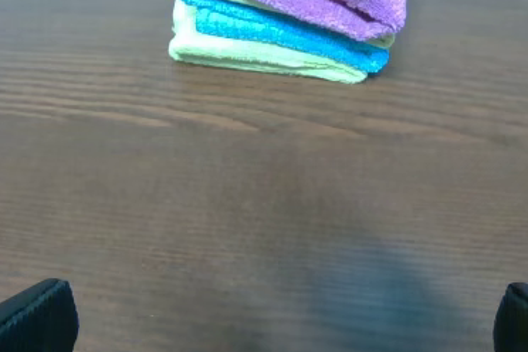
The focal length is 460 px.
Q1. Is the pale green cloth located at column 200, row 48 out of reach for the gripper fingertips if they can only go 4.6 inches in a straight line?
[A] No [B] Yes
A1. B

Q2. State whether the fingertips appear to the right or left of the blue cloth located at column 232, row 20 in the image.
[A] left [B] right
A2. B

Q3. Does moving the gripper forward 6 inches result in the fingertips stopping short of the blue cloth located at column 232, row 20?
[A] No [B] Yes
A3. B

